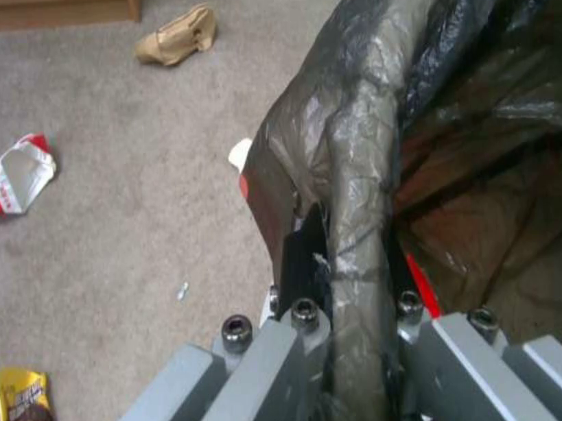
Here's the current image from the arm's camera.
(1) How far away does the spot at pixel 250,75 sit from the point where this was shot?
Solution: Estimated at 80.4 centimeters.
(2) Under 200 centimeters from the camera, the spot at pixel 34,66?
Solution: Yep
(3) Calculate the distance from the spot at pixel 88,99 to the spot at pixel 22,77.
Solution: Roughly 17.0 centimeters.
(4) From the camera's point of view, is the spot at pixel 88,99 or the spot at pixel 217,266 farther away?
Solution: The spot at pixel 88,99 is farther.
